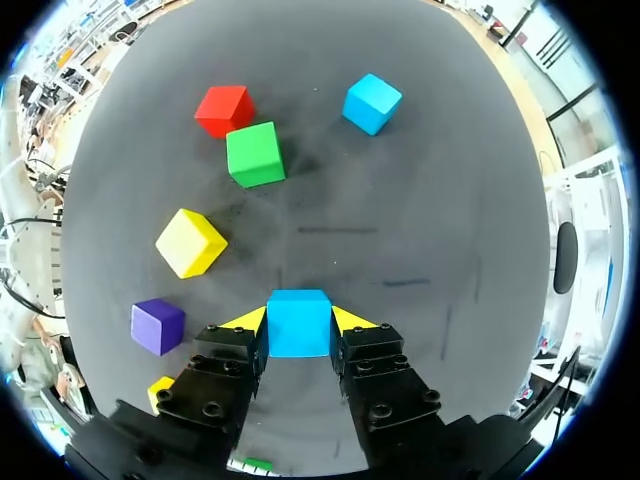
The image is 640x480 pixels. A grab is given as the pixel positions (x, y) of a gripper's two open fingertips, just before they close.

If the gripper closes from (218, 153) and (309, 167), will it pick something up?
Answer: Yes

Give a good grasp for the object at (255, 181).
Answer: [[223, 171], [298, 152]]

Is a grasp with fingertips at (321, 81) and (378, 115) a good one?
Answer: No

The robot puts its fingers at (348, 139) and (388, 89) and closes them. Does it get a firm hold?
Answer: Yes

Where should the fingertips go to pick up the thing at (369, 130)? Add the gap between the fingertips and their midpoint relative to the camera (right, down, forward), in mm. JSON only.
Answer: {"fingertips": [[342, 92], [397, 131]], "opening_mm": 53, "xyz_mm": [48, -93, 136]}

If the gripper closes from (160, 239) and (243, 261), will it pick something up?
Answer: Yes

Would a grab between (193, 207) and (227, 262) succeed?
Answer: Yes

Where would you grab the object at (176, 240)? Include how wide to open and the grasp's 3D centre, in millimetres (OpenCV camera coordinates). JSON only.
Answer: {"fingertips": [[162, 265], [239, 213]], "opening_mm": 72, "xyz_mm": [-74, 5, 129]}

